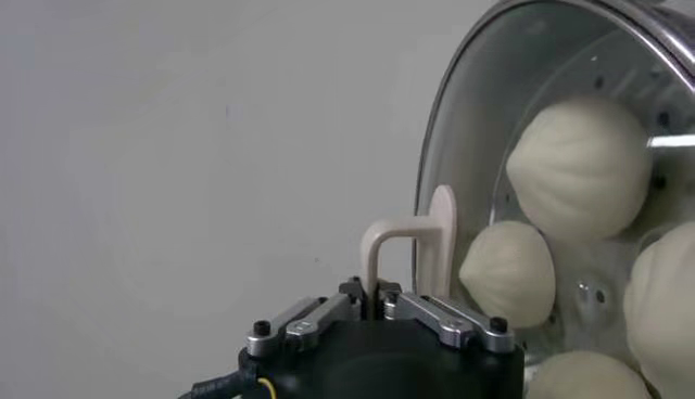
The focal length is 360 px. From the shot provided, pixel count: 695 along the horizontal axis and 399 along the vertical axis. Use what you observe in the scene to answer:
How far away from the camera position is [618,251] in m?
0.19

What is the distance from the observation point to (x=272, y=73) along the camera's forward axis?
0.52 meters

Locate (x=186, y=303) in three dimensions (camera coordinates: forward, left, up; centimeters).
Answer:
(55.9, 25.3, -15.3)

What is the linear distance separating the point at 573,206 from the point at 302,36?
0.45 meters

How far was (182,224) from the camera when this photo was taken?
1.778ft

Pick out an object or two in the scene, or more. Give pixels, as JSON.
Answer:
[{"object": "cover", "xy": [478, 130]}]

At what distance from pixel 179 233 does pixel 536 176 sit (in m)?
0.51

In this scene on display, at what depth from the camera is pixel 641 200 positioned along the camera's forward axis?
6.82 inches

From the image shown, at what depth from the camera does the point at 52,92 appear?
0.51 metres

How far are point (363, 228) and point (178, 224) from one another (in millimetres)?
281

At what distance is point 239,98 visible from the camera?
1.715 ft

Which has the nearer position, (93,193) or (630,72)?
(630,72)

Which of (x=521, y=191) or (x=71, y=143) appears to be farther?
(x=71, y=143)

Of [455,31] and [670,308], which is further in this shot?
[455,31]

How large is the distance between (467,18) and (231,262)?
0.51 metres

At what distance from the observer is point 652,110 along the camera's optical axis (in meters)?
0.17

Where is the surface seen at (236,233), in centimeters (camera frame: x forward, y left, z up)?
(54.9, 17.1, -4.3)

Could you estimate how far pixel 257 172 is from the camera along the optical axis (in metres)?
0.54
